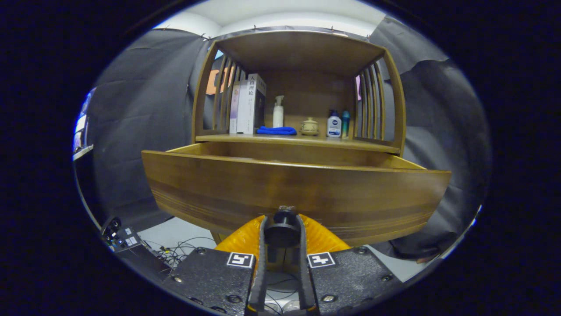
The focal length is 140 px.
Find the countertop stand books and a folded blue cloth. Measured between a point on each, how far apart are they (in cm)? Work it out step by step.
Countertop stand books: at (248, 105), depth ≈ 46.8 cm
Folded blue cloth: at (276, 130), depth ≈ 49.6 cm
Difference across the image ≈ 15.1 cm
Depth difference = 49.6 - 46.8 = 2.8 cm
Straight-line distance = √(difference across the image² + depth difference²) = √(15.1² + 2.8²) = 15.4 cm
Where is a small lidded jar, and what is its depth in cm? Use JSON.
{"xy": [309, 126], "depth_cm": 54.3}
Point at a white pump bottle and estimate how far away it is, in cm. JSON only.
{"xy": [278, 113], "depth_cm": 57.3}
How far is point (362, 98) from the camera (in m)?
0.46
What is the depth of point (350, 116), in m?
0.58
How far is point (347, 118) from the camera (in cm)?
56.3
